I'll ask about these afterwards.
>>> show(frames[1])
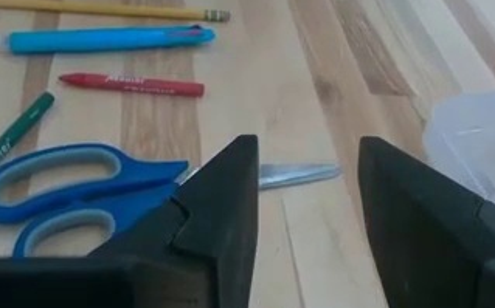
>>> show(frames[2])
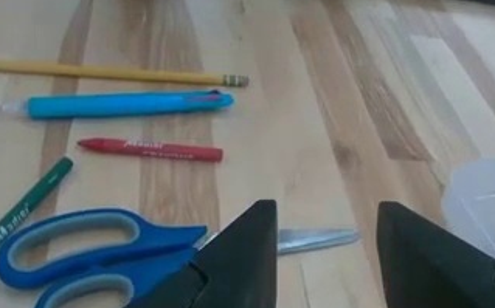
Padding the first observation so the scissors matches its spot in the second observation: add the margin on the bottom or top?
top

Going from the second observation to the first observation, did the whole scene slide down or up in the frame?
up

